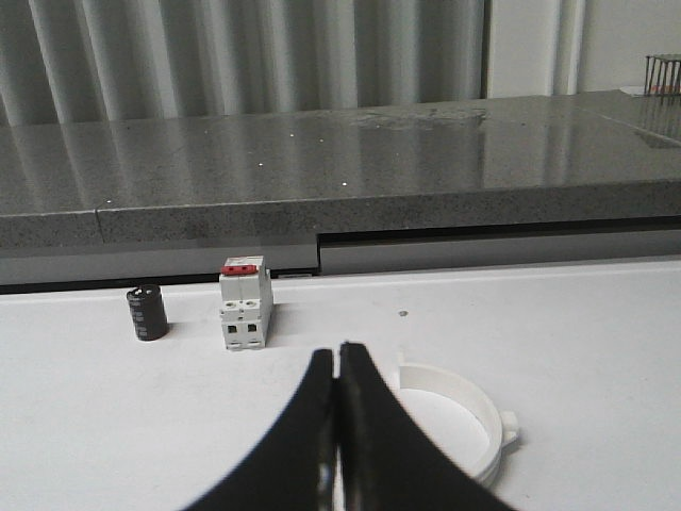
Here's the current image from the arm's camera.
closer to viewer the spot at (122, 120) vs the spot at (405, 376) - The spot at (405, 376).
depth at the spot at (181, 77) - 1.024m.
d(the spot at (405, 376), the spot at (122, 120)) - 0.871m.
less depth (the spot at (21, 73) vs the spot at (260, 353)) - The spot at (260, 353).
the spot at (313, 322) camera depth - 0.518m.
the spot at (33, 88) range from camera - 1.044m.
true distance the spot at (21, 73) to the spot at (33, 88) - 0.032m.
